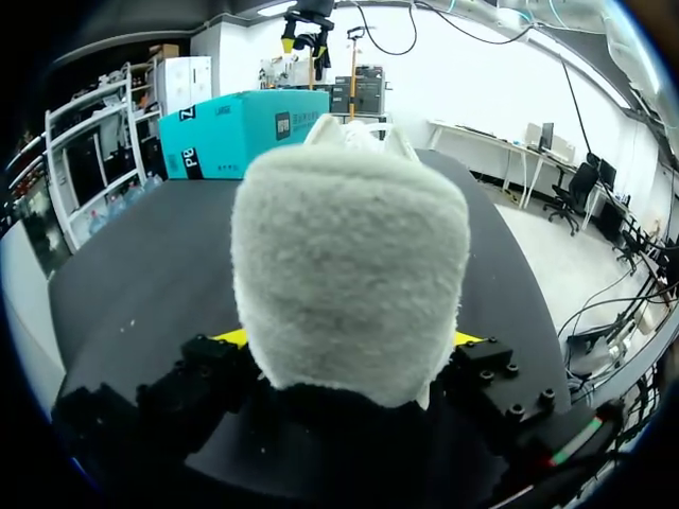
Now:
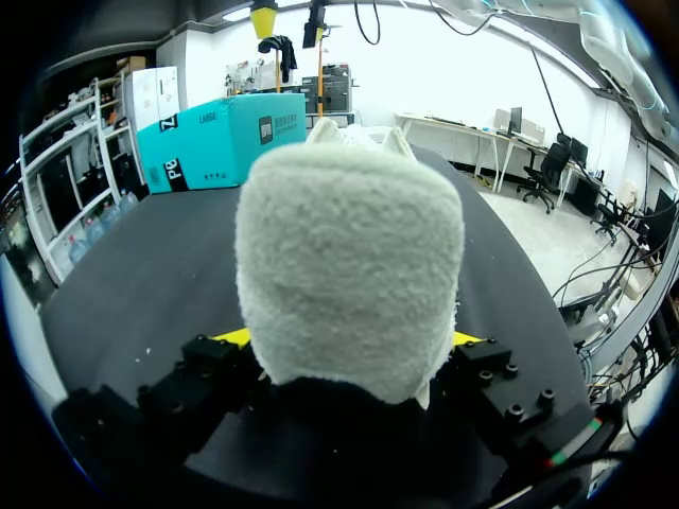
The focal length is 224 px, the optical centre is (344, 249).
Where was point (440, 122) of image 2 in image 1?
[471, 132]
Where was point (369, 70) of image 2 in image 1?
[403, 76]
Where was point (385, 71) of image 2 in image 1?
[419, 76]
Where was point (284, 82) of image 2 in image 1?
[318, 80]
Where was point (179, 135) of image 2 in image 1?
[196, 125]
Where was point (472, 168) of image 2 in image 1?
[500, 181]
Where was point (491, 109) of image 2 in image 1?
[523, 123]
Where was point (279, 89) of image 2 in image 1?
[312, 86]
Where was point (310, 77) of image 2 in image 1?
[343, 77]
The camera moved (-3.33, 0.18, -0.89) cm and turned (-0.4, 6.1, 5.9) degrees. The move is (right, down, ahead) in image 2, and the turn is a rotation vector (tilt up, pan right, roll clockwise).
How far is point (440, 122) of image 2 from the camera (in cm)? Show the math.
Match in image 1: (471, 132)
Lens distortion: too large to triangulate
Depth by eye ≈ 207.4 cm
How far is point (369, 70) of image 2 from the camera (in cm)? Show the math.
Match in image 1: (403, 76)
Lens distortion: too large to triangulate
Depth by eye ≈ 217.9 cm
